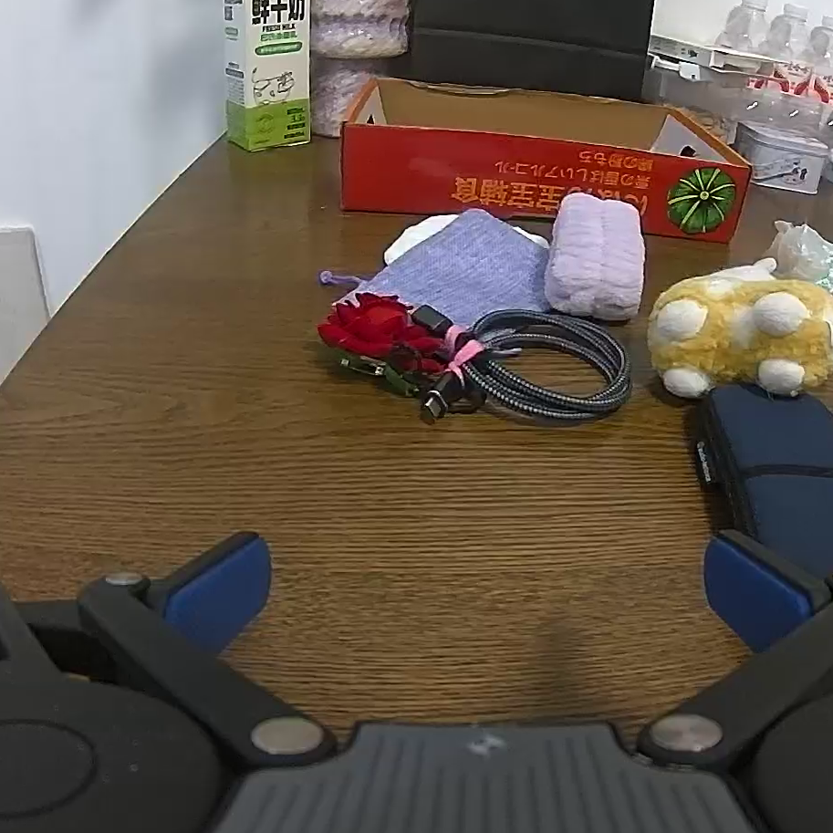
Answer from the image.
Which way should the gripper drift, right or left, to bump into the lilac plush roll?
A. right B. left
A. right
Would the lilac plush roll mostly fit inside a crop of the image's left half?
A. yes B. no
B. no
